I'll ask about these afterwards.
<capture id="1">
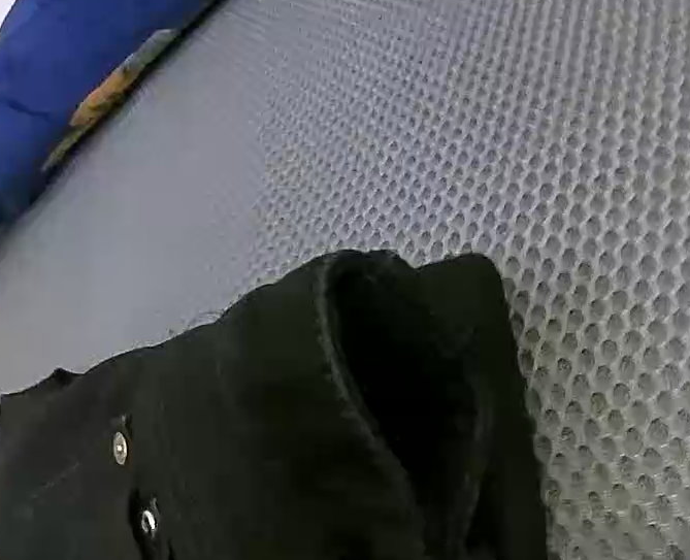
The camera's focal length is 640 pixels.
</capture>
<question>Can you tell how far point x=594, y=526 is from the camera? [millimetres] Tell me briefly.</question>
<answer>It's about 121 millimetres away.</answer>
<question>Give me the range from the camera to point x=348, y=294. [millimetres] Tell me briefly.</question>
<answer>About 122 millimetres from the camera.</answer>
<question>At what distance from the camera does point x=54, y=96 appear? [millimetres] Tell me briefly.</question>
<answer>It's about 409 millimetres away.</answer>
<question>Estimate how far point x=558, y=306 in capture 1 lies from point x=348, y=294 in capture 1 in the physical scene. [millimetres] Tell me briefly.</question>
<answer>Best guess: 57 millimetres.</answer>
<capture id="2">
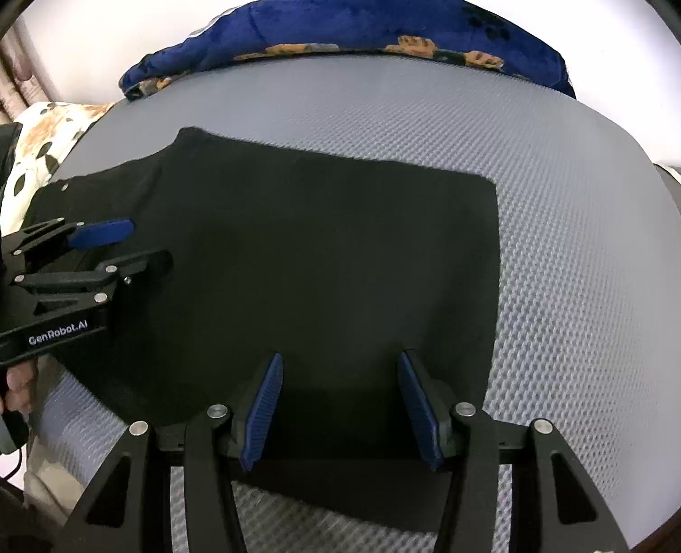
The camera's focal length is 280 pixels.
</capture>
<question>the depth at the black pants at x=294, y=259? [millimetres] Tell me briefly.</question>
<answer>It's roughly 149 millimetres from the lens.</answer>
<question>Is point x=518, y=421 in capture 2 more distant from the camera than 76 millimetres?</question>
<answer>yes</answer>
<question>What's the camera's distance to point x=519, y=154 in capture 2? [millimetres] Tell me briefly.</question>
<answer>Around 195 millimetres.</answer>
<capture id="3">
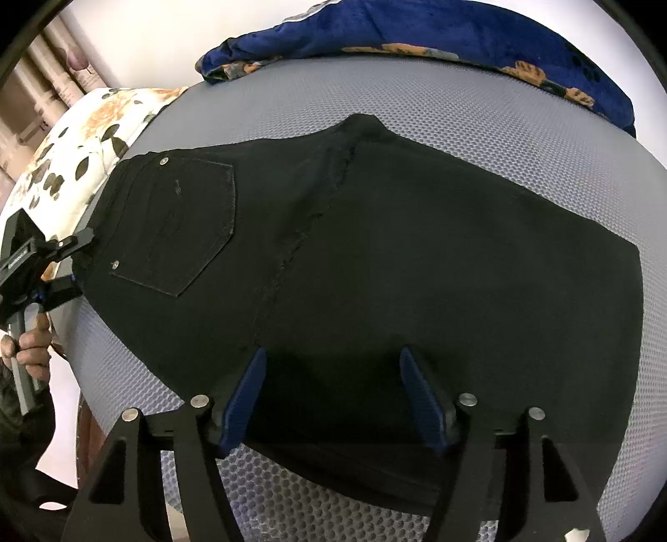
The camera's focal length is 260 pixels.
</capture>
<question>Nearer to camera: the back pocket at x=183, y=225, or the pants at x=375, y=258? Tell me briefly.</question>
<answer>It looks like the pants is nearer.</answer>
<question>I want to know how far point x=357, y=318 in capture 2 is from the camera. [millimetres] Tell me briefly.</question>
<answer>It's about 132 millimetres away.</answer>
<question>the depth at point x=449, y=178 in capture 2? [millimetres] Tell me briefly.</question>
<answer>It's about 171 millimetres away.</answer>
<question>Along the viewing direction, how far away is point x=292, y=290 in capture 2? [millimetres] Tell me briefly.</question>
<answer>It's roughly 141 millimetres from the lens.</answer>
